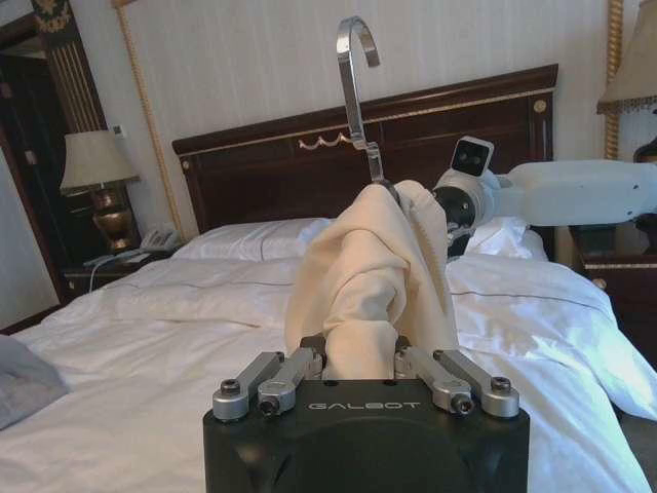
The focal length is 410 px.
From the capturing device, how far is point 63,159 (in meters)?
3.206

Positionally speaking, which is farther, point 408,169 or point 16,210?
point 16,210

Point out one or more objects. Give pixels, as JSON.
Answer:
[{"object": "clothes hanger", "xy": [351, 84]}]

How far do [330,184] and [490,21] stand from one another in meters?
0.967

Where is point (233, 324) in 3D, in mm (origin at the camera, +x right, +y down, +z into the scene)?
(-277, 204, 1145)

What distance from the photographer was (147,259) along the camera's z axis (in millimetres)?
2164

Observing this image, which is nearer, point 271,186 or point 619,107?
point 619,107

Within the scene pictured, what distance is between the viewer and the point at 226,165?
2.220m

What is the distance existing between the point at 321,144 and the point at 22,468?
164.0cm

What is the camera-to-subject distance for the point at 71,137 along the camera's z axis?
223.8 cm

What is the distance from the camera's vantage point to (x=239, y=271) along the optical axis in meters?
1.456

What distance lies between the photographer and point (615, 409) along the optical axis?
0.746m

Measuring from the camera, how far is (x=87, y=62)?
2409 mm

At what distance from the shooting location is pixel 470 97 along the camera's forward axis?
1.674m

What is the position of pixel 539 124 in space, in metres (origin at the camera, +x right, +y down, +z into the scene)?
(0.834, -0.510, 1.612)

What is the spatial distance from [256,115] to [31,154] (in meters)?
2.121

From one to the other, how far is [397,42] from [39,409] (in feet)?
5.862
